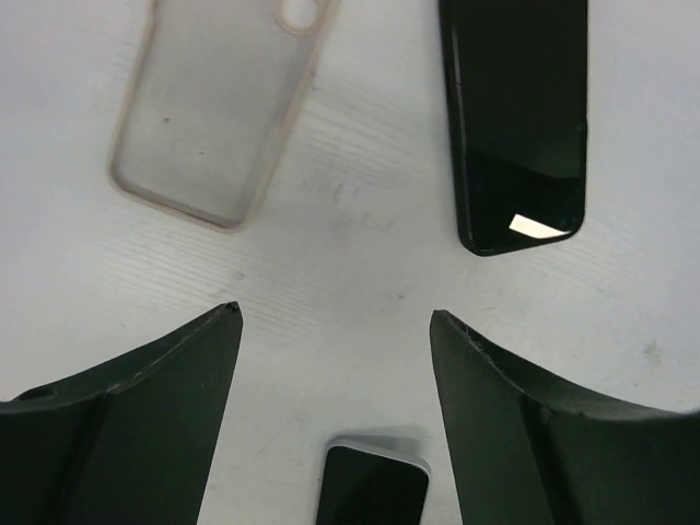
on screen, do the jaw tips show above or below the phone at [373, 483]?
The jaw tips appear above the phone at [373, 483] in the photo.

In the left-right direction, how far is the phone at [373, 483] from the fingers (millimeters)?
The arm's lateral step to align the jaws with the phone at [373, 483] is 23 millimeters to the right.

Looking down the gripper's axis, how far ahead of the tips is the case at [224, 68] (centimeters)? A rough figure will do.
Ignoring sideways offset, the case at [224, 68] is ahead of the fingertips along the approach axis by 13 centimeters.

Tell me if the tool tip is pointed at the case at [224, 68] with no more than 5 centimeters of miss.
Nope

